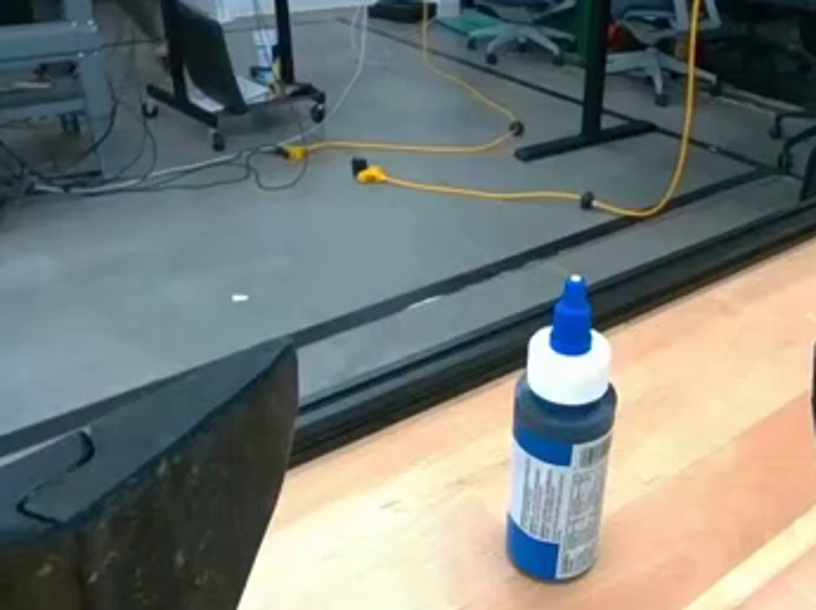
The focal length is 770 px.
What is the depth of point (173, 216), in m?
2.400
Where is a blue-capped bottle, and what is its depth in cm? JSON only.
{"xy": [559, 431], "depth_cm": 24.7}
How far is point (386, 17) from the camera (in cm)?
482.0
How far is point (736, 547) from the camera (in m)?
0.298
